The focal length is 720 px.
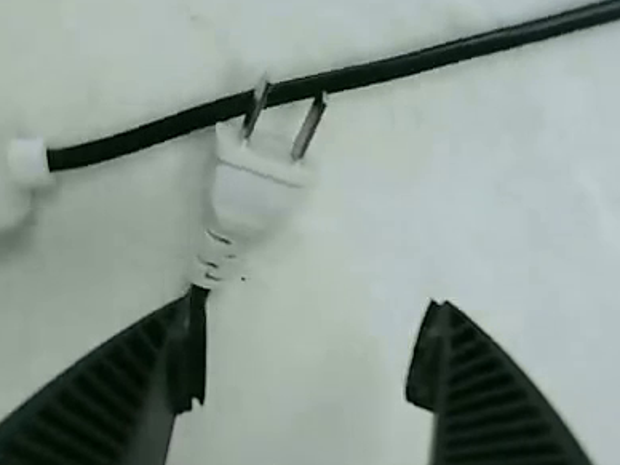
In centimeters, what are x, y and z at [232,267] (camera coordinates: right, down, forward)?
(-1.9, 0.9, 17.4)

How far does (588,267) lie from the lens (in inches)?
6.76

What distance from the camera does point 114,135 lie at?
163 millimetres

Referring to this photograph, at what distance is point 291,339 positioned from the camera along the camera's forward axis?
0.180 m

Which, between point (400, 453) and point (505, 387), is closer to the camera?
point (505, 387)

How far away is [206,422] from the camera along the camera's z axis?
7.44 inches

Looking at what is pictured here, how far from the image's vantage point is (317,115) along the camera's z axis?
16.1 cm

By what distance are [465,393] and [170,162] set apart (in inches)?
3.61

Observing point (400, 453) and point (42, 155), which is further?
point (400, 453)

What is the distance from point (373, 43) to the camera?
0.157 m

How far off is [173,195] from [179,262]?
0.017 metres

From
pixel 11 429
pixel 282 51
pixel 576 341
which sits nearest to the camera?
pixel 11 429

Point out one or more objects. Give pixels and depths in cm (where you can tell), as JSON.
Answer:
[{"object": "black cable", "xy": [449, 50]}, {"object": "loose white two-prong plug", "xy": [254, 178], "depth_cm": 16.7}]

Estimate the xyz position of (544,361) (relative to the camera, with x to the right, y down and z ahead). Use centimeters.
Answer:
(5.7, 3.2, 18.1)

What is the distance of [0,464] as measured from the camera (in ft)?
0.287

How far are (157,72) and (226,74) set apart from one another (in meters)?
0.016

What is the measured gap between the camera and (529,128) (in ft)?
0.530

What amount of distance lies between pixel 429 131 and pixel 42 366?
11.5 centimetres
